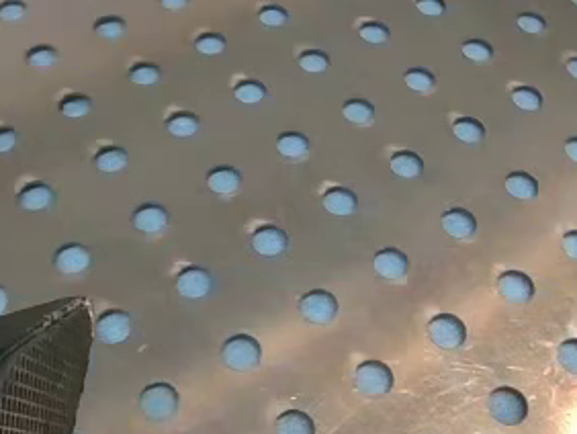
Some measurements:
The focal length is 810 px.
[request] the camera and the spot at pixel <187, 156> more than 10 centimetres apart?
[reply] Yes
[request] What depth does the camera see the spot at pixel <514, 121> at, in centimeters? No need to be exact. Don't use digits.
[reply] Twenty centimetres
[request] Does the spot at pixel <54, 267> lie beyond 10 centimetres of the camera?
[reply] Yes
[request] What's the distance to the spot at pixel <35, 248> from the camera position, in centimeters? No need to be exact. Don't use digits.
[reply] Seventeen centimetres
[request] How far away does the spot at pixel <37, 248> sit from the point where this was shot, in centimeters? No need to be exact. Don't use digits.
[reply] Seventeen centimetres
